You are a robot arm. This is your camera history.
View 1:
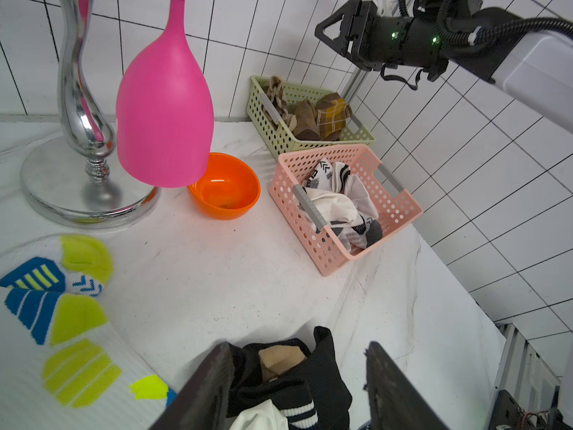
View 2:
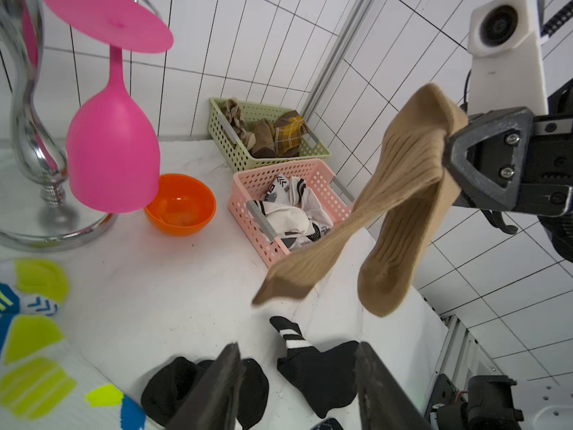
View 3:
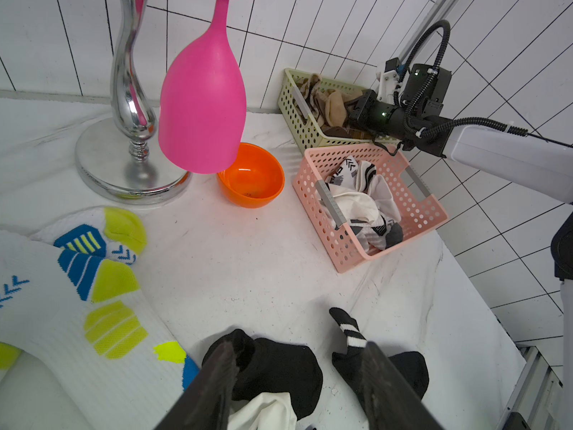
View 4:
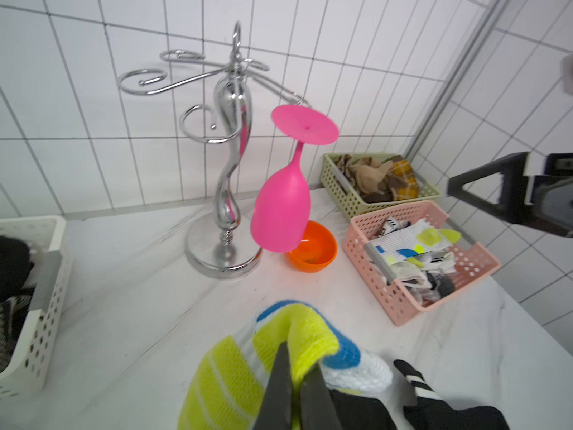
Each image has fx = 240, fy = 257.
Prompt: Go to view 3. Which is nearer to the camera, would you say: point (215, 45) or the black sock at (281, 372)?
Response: Point (215, 45)

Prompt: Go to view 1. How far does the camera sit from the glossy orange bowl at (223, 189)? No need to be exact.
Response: 407mm

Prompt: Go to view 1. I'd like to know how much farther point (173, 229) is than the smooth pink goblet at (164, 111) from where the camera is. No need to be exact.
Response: 161mm

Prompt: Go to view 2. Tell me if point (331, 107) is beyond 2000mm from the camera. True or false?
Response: False

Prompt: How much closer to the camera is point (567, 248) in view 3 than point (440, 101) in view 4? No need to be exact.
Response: 442mm

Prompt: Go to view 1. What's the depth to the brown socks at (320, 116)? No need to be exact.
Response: 596mm

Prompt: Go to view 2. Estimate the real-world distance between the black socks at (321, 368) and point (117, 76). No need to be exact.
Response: 412mm

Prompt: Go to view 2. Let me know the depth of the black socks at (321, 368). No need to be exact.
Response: 363mm

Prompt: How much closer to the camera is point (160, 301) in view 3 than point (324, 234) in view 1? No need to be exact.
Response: 87mm

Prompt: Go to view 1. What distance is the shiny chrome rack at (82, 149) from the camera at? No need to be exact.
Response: 278mm

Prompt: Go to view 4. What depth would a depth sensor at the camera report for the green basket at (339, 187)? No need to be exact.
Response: 629mm

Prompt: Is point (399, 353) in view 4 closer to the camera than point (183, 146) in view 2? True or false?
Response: True

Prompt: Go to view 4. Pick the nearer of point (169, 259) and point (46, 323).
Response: Point (46, 323)

